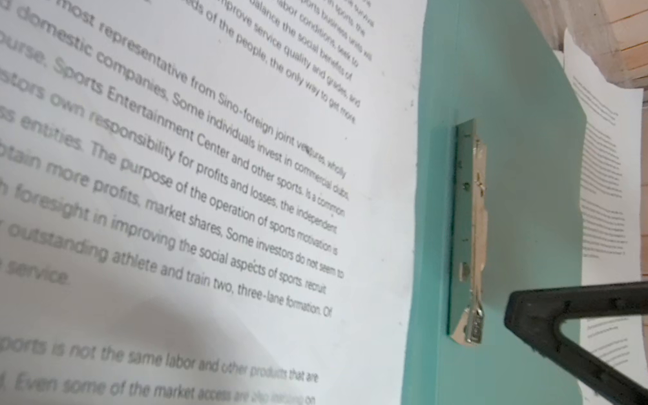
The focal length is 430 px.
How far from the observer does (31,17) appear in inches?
3.00

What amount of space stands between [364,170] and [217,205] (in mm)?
66

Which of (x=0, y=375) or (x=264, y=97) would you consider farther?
(x=264, y=97)

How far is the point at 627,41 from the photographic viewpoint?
69.1 centimetres

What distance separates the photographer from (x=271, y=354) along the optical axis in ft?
0.378

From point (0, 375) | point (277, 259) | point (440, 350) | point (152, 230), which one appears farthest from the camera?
point (440, 350)

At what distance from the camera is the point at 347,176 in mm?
149

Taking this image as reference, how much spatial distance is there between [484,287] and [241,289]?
0.515 ft

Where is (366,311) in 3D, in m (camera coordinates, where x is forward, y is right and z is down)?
(0.152, 0.013, 0.035)

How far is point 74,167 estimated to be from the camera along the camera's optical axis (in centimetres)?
7.9

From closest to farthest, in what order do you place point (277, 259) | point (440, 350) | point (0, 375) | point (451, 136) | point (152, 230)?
point (0, 375), point (152, 230), point (277, 259), point (440, 350), point (451, 136)

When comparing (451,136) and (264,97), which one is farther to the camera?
(451,136)

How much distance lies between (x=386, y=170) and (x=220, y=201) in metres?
0.079

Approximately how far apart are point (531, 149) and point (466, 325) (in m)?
0.149

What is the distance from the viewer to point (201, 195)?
10.2 centimetres

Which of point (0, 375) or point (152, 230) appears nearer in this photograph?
point (0, 375)

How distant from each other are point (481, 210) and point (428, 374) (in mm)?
75

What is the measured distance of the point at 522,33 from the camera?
12.60 inches

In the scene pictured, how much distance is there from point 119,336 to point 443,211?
0.152 metres

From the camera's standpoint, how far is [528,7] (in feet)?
1.142

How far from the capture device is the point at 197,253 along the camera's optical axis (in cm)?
10.0

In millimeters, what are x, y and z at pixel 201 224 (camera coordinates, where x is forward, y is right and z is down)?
(101, -30, 5)

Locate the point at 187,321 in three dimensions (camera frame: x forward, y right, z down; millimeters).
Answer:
(96, -32, 26)
